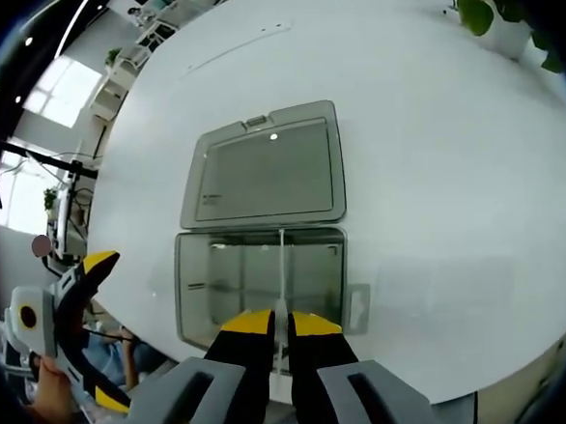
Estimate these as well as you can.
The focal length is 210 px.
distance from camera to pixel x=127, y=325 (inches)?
It's about 11.1 inches away.
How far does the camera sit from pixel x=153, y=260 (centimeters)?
About 26.4 centimeters.
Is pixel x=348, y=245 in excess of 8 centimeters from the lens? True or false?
true
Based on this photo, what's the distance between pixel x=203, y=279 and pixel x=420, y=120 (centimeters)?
roughly 28.9 centimeters
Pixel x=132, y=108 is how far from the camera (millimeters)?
477 millimeters or so.
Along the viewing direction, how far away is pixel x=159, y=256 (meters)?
I'd estimate 0.258 meters.
